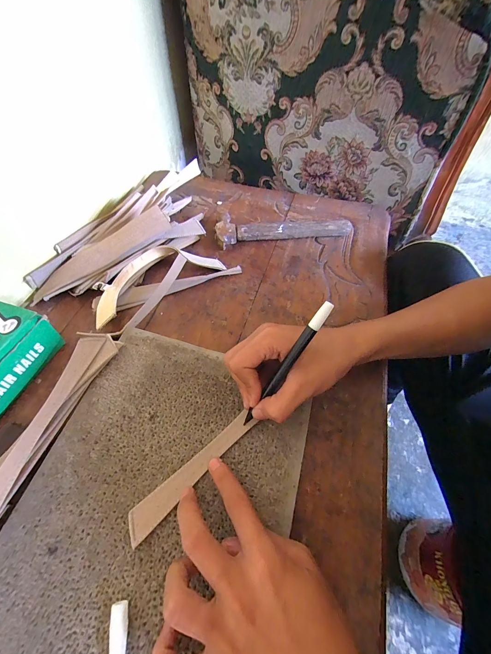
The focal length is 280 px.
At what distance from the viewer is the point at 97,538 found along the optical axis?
221 mm

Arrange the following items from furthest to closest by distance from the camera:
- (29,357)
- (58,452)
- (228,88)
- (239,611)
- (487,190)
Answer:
(487,190) → (228,88) → (29,357) → (58,452) → (239,611)

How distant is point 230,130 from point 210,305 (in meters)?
0.38

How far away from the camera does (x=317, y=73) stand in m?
0.41

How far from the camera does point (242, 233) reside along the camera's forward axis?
432 millimetres

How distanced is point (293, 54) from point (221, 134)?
7.29 inches

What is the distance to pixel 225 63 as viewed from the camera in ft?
1.47

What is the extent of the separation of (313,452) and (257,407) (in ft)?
0.26

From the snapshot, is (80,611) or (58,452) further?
(58,452)

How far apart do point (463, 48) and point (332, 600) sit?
1.900ft

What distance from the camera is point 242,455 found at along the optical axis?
25.7 cm

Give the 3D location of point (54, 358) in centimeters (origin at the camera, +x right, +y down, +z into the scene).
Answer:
(-21.9, 3.6, 32.3)

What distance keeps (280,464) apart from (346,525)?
0.07 m

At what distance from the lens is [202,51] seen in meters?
0.46

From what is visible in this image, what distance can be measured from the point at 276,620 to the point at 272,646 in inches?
0.46

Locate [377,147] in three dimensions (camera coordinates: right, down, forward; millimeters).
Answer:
(211, -288, 448)

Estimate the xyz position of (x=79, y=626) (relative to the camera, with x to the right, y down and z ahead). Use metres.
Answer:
(-0.112, 0.201, 0.194)

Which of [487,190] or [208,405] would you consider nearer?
[208,405]

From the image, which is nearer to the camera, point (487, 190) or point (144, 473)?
point (144, 473)

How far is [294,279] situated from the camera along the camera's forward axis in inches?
15.71

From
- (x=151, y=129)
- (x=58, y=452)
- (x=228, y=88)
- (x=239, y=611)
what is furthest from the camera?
(x=151, y=129)

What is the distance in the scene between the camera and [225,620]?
0.567ft

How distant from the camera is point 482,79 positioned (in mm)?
355
